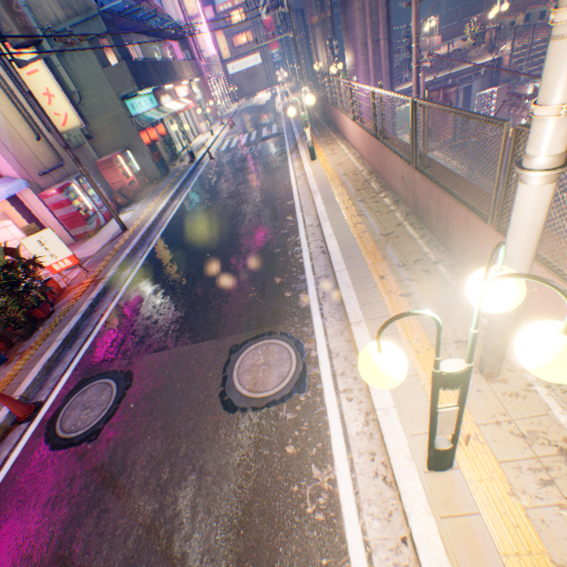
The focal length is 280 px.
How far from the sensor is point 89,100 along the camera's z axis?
47.6ft

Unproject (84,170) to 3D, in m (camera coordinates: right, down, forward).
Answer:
(-6.83, -3.88, 9.74)

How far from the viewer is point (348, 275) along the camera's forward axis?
5270 mm

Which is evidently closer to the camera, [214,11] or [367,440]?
[367,440]

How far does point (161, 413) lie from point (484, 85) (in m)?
24.0

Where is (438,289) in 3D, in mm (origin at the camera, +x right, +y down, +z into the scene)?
(2421, 90, 4414)

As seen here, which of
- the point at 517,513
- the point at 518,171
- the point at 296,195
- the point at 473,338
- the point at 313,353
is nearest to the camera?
the point at 473,338

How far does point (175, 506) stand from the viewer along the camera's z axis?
333 centimetres

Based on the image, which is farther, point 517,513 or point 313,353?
point 313,353

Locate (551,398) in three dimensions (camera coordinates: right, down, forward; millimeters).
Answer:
(2742, 1174, 2900)

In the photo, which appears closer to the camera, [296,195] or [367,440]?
[367,440]

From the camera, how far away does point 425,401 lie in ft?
10.6

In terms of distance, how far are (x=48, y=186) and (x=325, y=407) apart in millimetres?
13619

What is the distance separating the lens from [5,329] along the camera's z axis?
6809mm

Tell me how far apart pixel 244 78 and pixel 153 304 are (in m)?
59.1

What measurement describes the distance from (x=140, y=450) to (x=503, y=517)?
4.21 metres

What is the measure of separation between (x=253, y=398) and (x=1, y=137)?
12985mm

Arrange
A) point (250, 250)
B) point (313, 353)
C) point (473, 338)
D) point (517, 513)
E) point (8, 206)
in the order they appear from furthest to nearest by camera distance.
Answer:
point (8, 206), point (250, 250), point (313, 353), point (517, 513), point (473, 338)

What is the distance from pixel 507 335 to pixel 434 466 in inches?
56.5

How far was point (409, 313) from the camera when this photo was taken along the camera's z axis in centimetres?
144

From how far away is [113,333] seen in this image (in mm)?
6398

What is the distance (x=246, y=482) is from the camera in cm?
330

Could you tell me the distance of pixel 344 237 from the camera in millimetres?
6309
